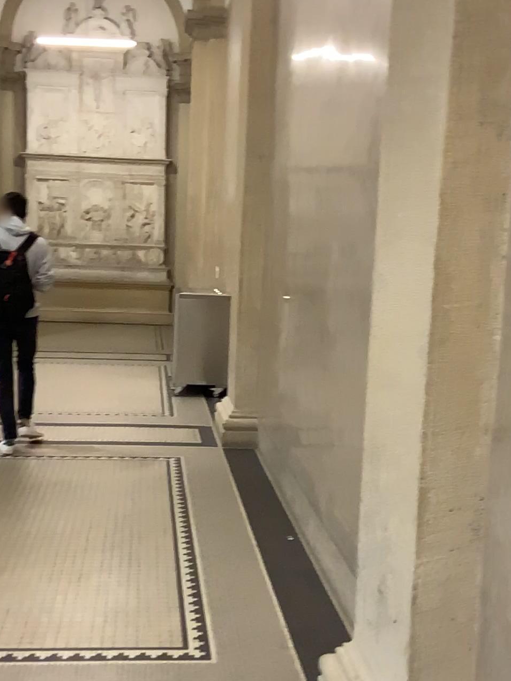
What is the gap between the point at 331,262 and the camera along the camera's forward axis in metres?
3.92

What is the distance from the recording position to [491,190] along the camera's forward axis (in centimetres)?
206

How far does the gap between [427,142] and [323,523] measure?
2415mm

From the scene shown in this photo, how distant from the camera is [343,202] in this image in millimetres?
3705

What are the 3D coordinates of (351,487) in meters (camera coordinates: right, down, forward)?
(0.38, 0.59, 3.44)

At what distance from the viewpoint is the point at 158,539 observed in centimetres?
431

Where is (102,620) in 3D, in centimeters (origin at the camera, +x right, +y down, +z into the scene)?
(-61, 111, 338)

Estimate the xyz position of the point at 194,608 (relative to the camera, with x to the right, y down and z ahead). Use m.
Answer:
(-0.25, 1.11, 3.54)

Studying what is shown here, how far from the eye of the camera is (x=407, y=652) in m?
2.17

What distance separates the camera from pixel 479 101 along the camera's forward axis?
2034 millimetres

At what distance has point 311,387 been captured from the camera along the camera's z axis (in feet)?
14.6

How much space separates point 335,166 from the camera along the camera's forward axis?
3.86 metres

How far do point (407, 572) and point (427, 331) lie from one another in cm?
61

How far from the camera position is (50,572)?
12.6 feet
